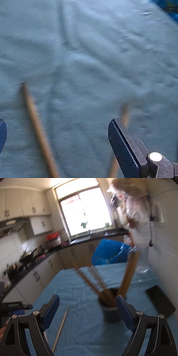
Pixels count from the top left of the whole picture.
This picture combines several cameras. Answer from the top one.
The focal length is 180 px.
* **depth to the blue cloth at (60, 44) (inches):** 10.1
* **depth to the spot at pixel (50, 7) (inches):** 10.9
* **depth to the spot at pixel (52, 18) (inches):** 10.6
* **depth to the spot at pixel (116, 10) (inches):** 14.3
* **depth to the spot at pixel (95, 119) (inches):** 9.6
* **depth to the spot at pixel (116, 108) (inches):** 10.5
